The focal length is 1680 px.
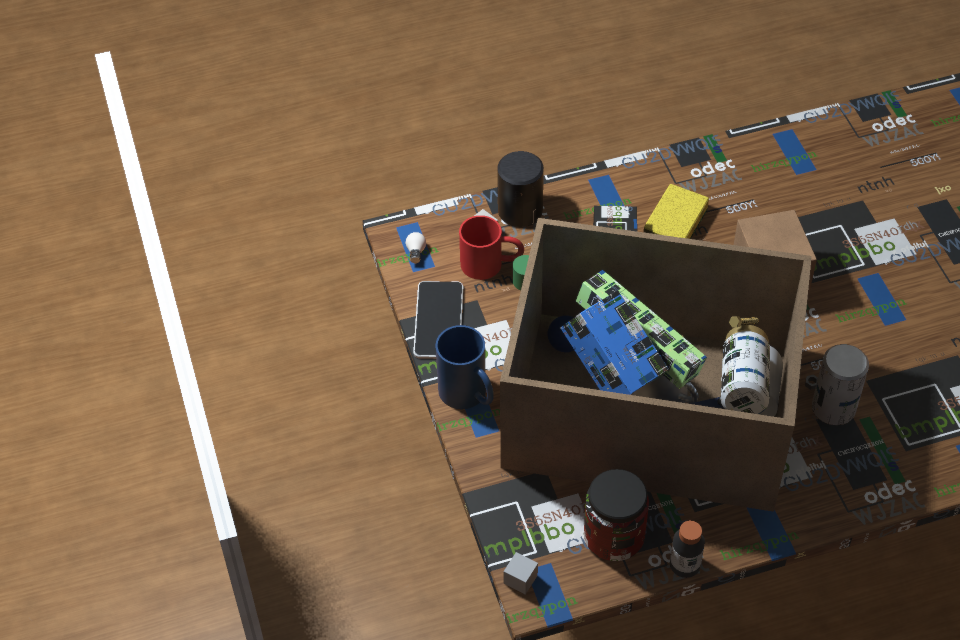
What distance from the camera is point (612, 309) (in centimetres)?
233.8

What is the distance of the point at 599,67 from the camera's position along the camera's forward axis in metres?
3.961

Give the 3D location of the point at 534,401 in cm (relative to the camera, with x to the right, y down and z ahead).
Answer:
(7.5, 11.2, 231.4)

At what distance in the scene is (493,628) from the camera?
10.087 feet

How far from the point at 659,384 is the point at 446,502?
0.916 metres

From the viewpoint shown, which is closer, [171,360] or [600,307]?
[600,307]

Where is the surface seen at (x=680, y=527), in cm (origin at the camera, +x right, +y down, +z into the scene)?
(27.4, 28.3, 229.3)

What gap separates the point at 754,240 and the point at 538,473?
50.5 centimetres

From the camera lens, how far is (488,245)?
2.622 metres

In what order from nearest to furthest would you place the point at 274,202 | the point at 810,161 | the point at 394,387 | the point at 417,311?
the point at 417,311 → the point at 810,161 → the point at 394,387 → the point at 274,202

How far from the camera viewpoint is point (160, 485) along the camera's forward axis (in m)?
3.272

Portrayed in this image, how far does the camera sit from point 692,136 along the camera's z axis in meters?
3.820

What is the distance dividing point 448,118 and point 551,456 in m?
1.604

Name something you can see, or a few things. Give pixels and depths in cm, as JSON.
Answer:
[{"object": "block", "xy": [520, 573], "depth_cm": 232.0}, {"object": "sponge", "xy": [677, 213], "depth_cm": 272.3}]

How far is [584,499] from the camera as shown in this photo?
2431 millimetres

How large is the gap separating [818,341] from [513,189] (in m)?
0.534

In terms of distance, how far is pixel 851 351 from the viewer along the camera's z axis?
7.989 ft

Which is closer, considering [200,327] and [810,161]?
[810,161]
